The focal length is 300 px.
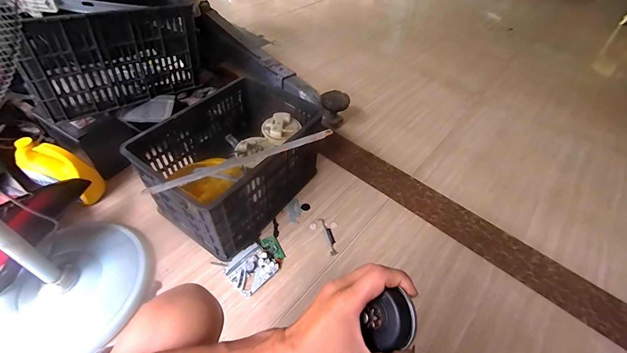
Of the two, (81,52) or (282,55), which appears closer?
(81,52)

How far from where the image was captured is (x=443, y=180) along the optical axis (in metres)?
1.100

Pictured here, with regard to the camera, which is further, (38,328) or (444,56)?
(444,56)

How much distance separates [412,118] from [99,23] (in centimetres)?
115.1

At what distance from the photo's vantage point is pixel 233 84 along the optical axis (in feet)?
3.284

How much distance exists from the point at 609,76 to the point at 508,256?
162.2cm

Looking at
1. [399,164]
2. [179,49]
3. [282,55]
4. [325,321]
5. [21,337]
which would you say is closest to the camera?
[325,321]

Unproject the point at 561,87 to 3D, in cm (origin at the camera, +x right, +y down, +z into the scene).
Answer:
(127.5, -45.9, 153.2)

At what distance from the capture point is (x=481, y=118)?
134.4 centimetres

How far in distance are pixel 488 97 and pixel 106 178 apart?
1673 mm

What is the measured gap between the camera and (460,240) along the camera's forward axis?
94.4 cm

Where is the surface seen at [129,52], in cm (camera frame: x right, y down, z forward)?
(-53.6, -36.0, 86.5)

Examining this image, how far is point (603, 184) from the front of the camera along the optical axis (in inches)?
42.71

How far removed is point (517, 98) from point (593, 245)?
2.595ft

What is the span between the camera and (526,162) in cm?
117.7

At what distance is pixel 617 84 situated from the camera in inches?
66.13

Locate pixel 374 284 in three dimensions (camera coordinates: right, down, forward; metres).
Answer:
(0.055, 0.098, 0.271)

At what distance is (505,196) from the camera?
1.063 m

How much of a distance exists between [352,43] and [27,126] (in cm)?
164.0

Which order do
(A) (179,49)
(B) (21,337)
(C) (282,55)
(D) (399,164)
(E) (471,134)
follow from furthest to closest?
1. (C) (282,55)
2. (E) (471,134)
3. (D) (399,164)
4. (A) (179,49)
5. (B) (21,337)

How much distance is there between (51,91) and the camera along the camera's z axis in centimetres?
78.7

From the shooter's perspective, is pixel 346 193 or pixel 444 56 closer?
pixel 346 193

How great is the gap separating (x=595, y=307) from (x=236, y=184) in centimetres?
98.3
